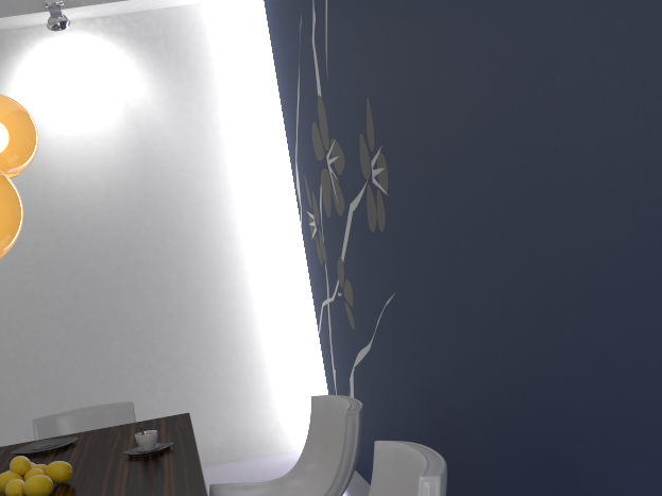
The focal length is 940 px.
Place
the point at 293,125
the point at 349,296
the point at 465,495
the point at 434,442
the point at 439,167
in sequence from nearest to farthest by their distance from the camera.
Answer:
1. the point at 439,167
2. the point at 465,495
3. the point at 434,442
4. the point at 349,296
5. the point at 293,125

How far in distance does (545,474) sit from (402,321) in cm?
141

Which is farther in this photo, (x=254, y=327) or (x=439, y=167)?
(x=254, y=327)

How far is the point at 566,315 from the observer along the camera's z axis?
2435mm

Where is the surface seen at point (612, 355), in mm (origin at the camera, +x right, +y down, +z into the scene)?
(646, 249, 2225)

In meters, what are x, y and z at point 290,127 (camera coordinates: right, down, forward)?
(-0.26, -0.77, 6.10)

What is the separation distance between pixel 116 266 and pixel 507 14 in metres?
4.43

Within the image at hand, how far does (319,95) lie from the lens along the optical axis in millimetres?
5029

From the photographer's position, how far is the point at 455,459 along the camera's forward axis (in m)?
3.62

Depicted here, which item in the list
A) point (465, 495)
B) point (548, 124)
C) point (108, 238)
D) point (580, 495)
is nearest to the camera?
point (548, 124)

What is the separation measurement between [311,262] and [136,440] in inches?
116

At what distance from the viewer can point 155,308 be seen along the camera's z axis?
646cm

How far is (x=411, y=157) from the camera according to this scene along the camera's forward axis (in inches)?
140

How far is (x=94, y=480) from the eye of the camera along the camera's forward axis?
118 inches

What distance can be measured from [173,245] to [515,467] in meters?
3.95

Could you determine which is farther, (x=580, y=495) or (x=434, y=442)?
(x=434, y=442)

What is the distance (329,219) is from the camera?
530 cm

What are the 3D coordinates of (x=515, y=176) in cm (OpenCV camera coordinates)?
(50, -19, 261)

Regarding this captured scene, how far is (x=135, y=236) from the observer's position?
6.45 meters

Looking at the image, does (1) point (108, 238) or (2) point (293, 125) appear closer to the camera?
(2) point (293, 125)

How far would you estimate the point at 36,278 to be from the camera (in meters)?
6.31

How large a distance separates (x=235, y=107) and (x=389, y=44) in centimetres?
313

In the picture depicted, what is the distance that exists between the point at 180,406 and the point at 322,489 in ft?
10.1
